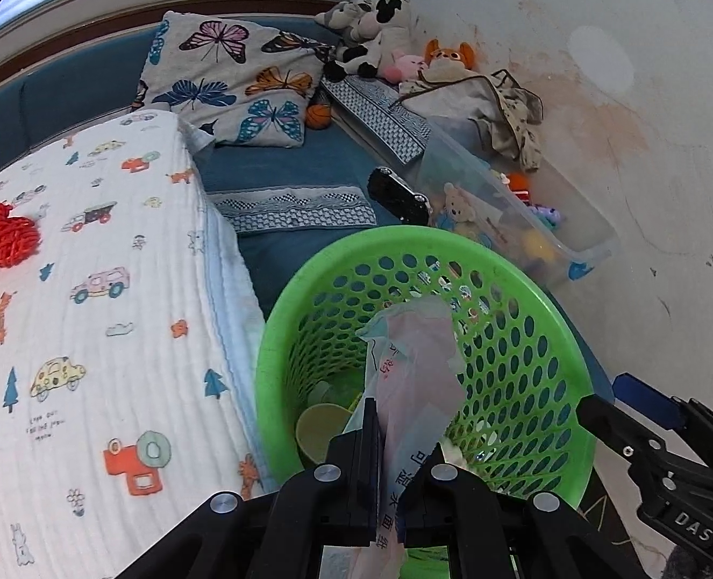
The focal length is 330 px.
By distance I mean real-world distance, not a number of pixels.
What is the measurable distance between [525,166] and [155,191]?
0.761m

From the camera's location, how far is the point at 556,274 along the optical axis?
0.545 metres

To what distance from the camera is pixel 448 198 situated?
67.6 cm

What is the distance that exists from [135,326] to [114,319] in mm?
19

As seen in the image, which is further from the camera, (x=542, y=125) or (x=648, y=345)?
(x=542, y=125)

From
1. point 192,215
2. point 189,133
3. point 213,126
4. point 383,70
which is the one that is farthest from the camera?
point 383,70

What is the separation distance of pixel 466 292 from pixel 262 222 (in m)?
0.503

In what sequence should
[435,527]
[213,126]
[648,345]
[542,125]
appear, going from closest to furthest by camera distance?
[435,527] < [648,345] < [542,125] < [213,126]

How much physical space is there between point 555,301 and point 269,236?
72.0 centimetres

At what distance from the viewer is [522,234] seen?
21.05 inches

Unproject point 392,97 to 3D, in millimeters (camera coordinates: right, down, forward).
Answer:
(94, -566, 850)

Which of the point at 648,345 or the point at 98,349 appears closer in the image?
the point at 98,349

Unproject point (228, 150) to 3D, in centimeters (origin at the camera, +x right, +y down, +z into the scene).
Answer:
(-36.3, -40.0, 83.2)

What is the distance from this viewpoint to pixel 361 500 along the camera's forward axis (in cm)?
6.6

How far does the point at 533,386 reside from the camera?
28.0cm

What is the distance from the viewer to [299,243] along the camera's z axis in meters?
0.664

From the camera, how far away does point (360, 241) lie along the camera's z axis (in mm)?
244

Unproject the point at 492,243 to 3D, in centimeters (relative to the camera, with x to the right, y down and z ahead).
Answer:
(26.2, -9.5, 60.5)

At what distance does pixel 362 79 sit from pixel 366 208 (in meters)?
0.532

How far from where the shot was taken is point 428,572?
124mm

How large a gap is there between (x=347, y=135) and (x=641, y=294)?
973mm

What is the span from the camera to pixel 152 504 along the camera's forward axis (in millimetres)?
118

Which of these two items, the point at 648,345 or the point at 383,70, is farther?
the point at 383,70
